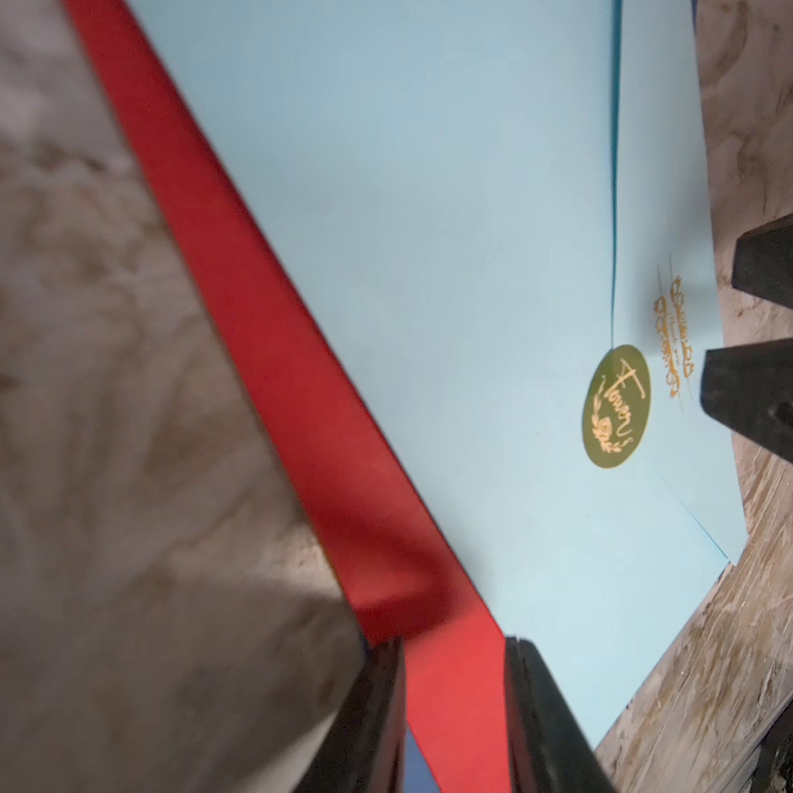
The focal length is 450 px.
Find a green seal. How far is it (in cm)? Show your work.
Location: (617, 401)
Opposite edges: (602, 466), (632, 346)
Apparent span = sqrt((632 - 602)**2 + (466 - 346)**2) = 124 px
True span ~ 3.3 cm
Depth = focal length * true span / apparent span = 450 * 3.3 / 124 = 12.0 cm
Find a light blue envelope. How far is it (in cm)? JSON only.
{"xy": [414, 133], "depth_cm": 7.4}
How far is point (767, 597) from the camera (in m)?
0.266
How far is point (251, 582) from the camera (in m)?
0.077
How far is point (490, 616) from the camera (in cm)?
11.3
